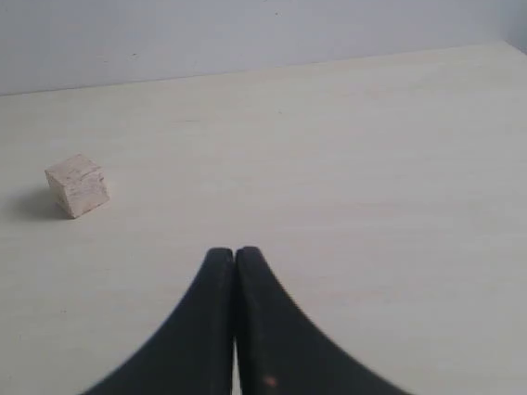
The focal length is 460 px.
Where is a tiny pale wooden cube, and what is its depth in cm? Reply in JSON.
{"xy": [76, 179], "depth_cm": 42.1}
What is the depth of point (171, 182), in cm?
47.1
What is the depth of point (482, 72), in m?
0.62
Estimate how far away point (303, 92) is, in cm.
62.2
